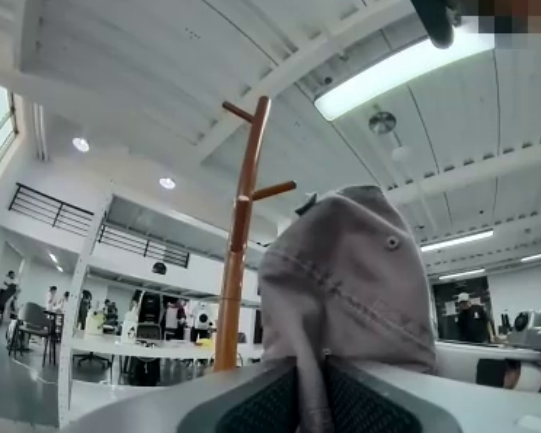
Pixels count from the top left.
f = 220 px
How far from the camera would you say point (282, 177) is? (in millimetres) 2665
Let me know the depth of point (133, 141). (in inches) 89.7
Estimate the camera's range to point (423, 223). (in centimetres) 299.7
